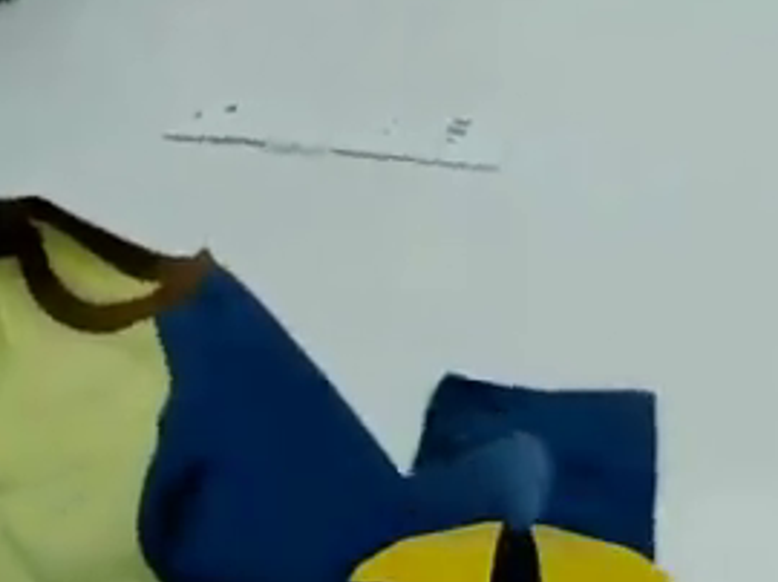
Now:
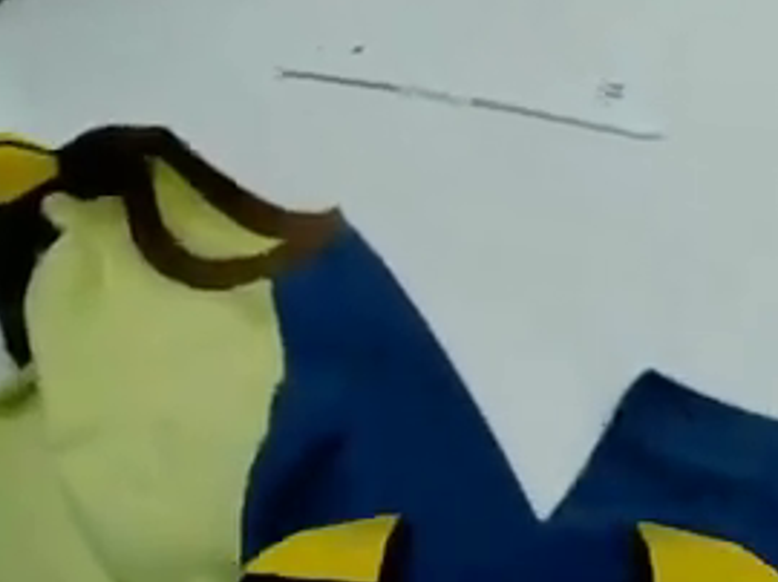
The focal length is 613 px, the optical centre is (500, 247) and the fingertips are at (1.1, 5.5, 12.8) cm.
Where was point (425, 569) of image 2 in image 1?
[301, 568]
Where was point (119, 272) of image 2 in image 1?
[20, 325]
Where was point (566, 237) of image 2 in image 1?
[408, 265]
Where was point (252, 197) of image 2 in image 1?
[130, 246]
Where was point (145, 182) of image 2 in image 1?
[36, 243]
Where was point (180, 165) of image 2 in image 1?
[63, 225]
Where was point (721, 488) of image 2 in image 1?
[527, 461]
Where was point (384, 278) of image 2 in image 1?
[255, 307]
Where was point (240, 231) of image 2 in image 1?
[123, 278]
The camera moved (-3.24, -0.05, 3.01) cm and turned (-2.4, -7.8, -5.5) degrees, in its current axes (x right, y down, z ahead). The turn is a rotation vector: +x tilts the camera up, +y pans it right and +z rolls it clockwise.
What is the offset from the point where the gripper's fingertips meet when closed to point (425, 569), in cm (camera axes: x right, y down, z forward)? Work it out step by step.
In image 1: (301, 568)
Lens distortion: too large to triangulate
Depth by eye ≈ 16.1 cm
Right of the camera ≈ -2.2 cm
Down from the camera ≈ 9.4 cm
From the fingertips = (right, down, depth) - fingertips = (-2.2, 9.4, 16.1) - (1.1, 5.5, 12.8) = (-3.3, 3.9, 3.3) cm
Between the fingers? no
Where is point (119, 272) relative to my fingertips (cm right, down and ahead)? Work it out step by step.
In image 1: (20, 325)
Lens distortion: too large to triangulate
Depth by eye ≈ 26.0 cm
Right of the camera ≈ -18.8 cm
Down from the camera ≈ 1.2 cm
From the fingertips = (right, down, depth) - fingertips = (-18.8, 1.2, 26.0) - (1.1, 5.5, 12.8) = (-19.9, -4.3, 13.2) cm
Between the fingers? no
